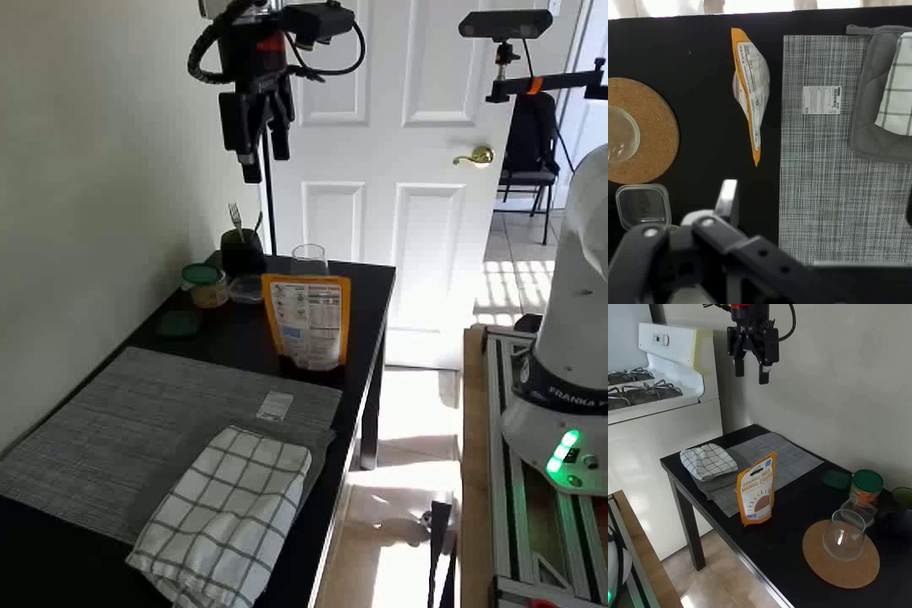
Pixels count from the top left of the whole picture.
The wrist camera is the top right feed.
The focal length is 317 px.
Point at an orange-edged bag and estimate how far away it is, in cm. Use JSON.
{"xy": [754, 86], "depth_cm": 37.8}
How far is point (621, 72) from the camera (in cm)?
50.7
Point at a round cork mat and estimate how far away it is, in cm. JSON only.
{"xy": [658, 129], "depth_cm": 52.7}
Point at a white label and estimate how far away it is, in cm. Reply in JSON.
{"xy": [822, 100], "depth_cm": 51.0}
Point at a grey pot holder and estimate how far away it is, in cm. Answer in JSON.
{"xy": [897, 150], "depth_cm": 52.2}
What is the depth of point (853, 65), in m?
0.492
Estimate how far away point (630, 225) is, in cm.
56.6
